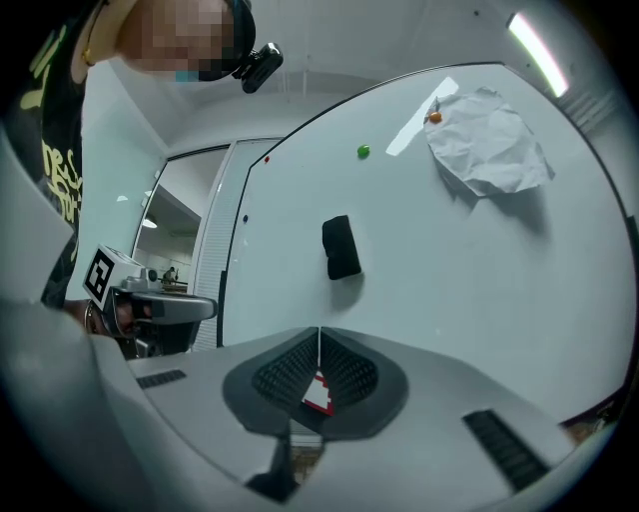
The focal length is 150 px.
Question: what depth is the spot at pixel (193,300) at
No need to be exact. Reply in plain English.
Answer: Measured from the camera, the spot at pixel (193,300) is 15 cm away.

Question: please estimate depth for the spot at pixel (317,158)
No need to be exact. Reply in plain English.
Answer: From the viewpoint of this photo, the spot at pixel (317,158) is 41 cm away.

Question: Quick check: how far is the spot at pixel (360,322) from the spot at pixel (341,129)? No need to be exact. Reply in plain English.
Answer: A straight line from the spot at pixel (360,322) to the spot at pixel (341,129) would be 51 cm long.

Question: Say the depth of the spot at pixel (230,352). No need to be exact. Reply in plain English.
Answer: The camera sees the spot at pixel (230,352) at a depth of 6 cm.

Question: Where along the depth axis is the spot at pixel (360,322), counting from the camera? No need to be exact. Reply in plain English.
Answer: Along the camera's viewing axis, the spot at pixel (360,322) is 23 cm out.

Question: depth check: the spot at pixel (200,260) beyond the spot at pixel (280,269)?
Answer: Yes

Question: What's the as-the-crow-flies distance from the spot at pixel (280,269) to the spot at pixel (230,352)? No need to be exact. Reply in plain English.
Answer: The 3D distance between the spot at pixel (280,269) and the spot at pixel (230,352) comes to 33 cm.

